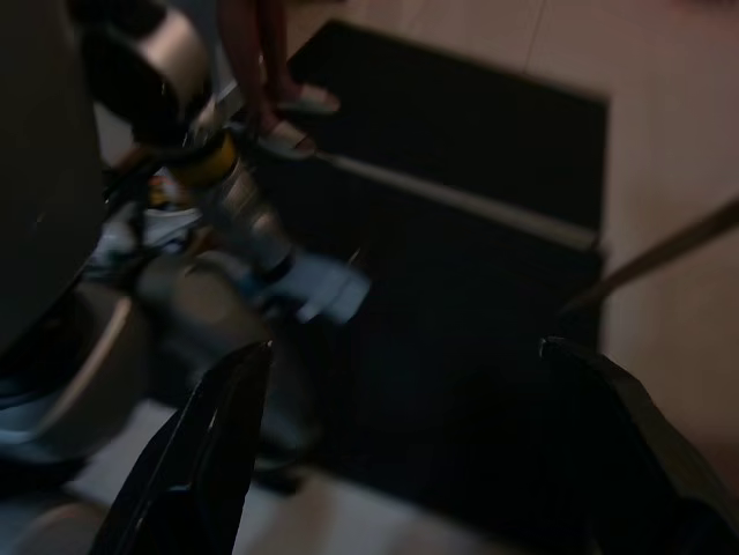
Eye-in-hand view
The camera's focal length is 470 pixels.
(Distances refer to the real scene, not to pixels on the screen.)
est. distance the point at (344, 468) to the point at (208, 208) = 615 millimeters.
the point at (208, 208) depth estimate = 398 millimeters.
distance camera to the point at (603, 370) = 88 millimeters.
